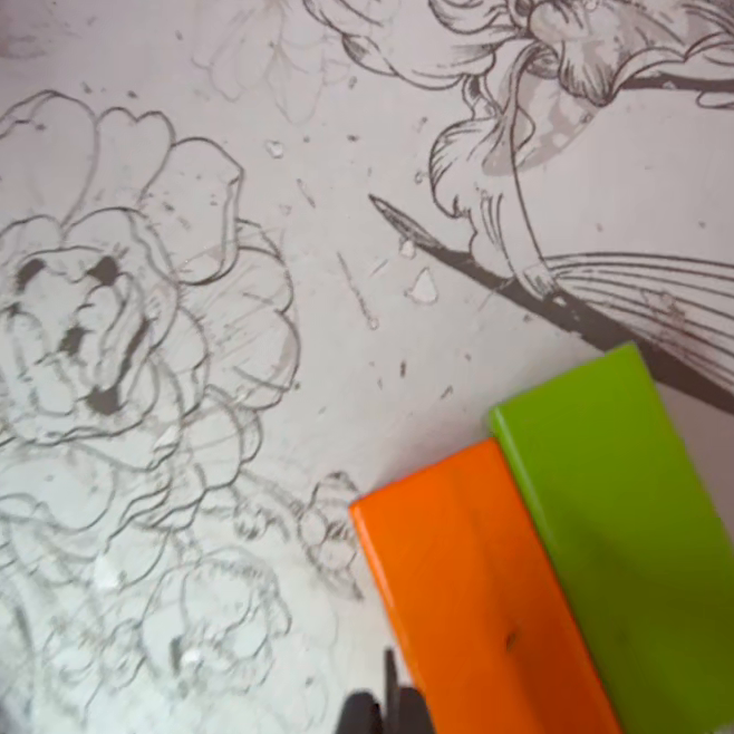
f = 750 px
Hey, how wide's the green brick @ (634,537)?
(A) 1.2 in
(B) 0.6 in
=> (A) 1.2 in
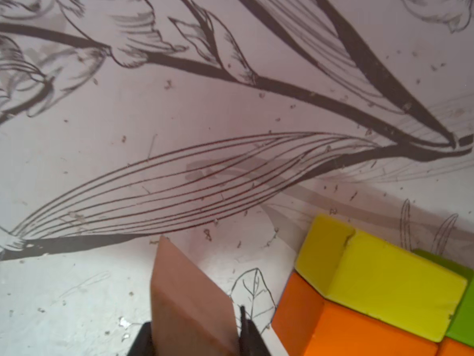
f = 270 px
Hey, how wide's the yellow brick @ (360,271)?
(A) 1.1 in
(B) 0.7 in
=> (A) 1.1 in
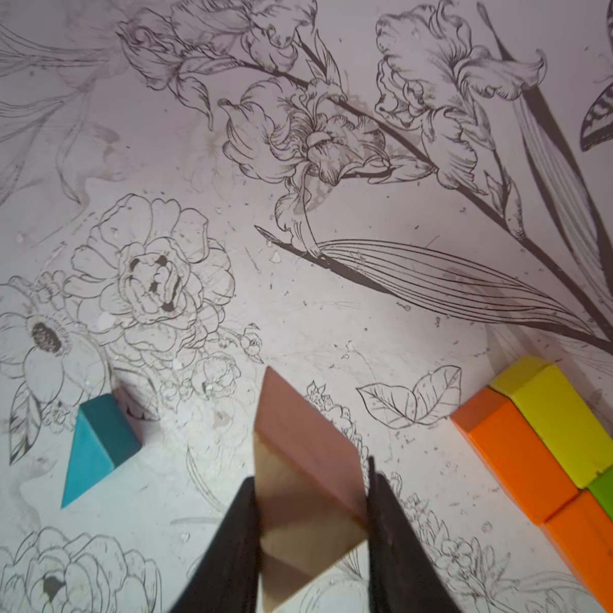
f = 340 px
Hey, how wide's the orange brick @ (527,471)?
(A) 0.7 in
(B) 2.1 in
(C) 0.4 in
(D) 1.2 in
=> (D) 1.2 in
